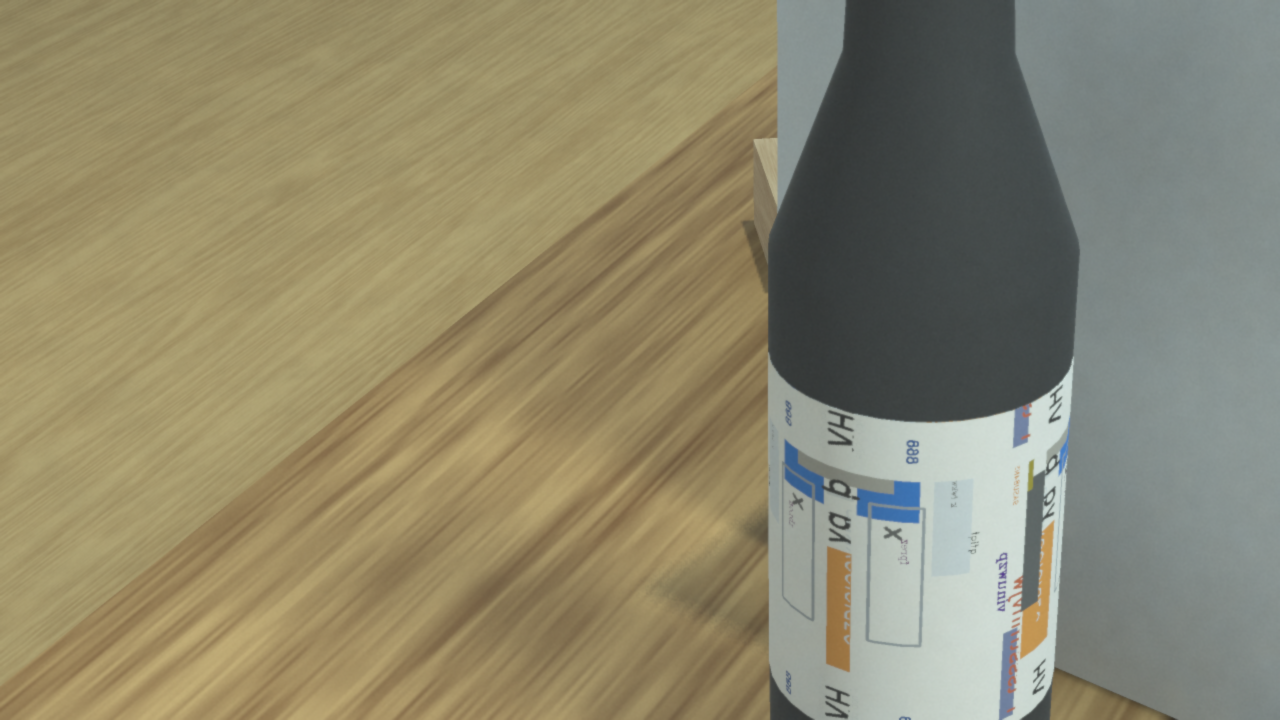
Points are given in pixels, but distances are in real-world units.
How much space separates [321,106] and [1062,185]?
2031mm

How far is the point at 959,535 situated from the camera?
1.516 feet

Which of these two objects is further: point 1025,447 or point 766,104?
point 766,104

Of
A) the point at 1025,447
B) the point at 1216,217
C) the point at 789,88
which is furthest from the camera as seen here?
the point at 789,88

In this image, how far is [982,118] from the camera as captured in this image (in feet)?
1.429

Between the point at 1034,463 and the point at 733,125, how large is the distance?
426mm

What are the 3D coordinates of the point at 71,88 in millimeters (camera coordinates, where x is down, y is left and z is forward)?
(-289, 605, 2557)

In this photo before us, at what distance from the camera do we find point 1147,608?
1.796ft

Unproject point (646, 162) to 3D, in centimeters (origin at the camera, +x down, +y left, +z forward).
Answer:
(-19.2, -0.6, 234.0)

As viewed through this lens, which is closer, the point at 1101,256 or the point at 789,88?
the point at 1101,256

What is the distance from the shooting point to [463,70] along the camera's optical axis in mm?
2570

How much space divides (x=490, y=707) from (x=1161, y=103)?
0.688ft

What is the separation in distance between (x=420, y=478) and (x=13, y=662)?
1.048m

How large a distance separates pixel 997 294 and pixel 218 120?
2099 mm

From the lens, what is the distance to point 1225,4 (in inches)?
18.69

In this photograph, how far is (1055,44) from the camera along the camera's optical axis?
505mm

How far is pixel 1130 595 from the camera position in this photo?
1.802 ft

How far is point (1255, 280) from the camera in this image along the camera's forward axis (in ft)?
1.623

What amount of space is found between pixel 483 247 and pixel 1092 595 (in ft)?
5.417

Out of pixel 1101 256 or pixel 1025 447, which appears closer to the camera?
pixel 1025 447

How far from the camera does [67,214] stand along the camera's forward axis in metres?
2.272

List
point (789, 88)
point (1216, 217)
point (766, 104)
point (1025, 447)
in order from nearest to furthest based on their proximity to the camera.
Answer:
point (1025, 447) → point (1216, 217) → point (789, 88) → point (766, 104)

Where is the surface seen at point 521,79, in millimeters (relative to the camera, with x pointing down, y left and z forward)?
(-297, 125, 2542)
